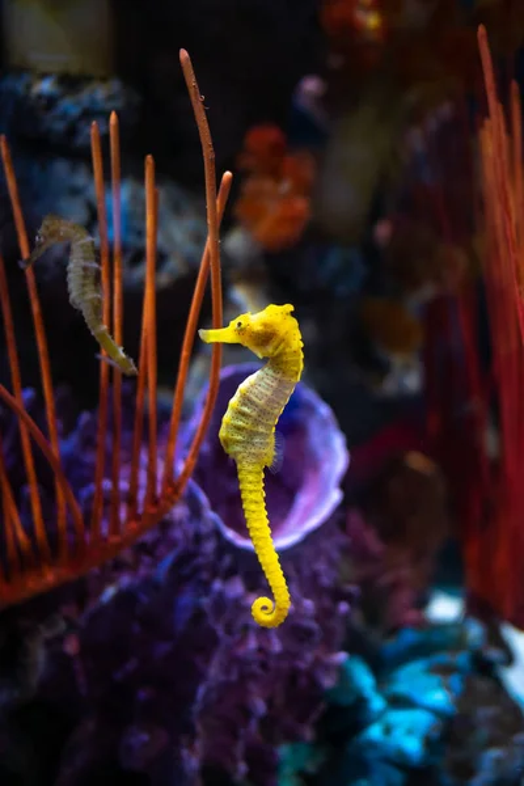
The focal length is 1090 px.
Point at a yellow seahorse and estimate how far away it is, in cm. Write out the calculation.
Location: (260, 432)
Edge pixels: (260, 312), (265, 626)
Span in pixels = sqrt((265 - 260)^2 + (626 - 312)^2) = 314 px
Physical span ≈ 11.2 cm
Distance = focal length * physical span / span in pixels = 1090 * 11.2 / 314 = 38.9 cm
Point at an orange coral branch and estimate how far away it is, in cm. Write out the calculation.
Location: (215, 262)
Edge pixels: (184, 50), (184, 486)
Span in pixels = 486 - 50 = 436 px
Physical span ≈ 16.5 cm
Distance = focal length * physical span / span in pixels = 1090 * 16.5 / 436 = 41.2 cm
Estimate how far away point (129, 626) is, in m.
0.61
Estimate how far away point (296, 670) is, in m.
0.63
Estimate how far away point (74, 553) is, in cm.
57.6
